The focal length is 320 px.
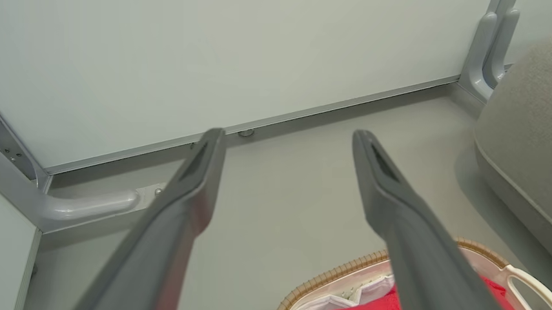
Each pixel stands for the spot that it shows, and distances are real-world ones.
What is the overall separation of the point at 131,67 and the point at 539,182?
2.115ft

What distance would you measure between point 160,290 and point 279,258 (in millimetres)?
506

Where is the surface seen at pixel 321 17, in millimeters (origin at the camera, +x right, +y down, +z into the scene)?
(84, -249, 540)

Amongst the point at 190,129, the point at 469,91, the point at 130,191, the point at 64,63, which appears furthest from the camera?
the point at 469,91

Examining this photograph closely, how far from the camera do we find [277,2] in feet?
1.629

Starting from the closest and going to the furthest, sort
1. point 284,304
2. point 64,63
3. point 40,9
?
point 284,304, point 40,9, point 64,63

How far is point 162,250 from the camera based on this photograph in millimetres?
67

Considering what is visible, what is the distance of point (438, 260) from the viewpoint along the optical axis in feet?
0.217

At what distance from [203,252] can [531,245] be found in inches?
22.07

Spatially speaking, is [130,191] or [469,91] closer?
[130,191]

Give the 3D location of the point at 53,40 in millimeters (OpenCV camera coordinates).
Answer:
(-327, -168, 440)

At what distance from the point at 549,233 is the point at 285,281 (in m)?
0.401

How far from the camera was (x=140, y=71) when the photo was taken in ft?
1.685

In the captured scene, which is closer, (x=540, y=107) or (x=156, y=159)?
(x=540, y=107)

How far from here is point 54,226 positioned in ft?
1.673

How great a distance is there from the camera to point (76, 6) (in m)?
0.416

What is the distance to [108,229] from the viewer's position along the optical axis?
594mm

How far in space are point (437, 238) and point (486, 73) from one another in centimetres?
87.3

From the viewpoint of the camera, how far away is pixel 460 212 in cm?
58.4

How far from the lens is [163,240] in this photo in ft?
0.224

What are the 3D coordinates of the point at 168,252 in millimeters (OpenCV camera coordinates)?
(-22, 20, 68)

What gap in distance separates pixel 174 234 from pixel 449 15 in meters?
0.737

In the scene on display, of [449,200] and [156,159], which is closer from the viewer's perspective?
[449,200]
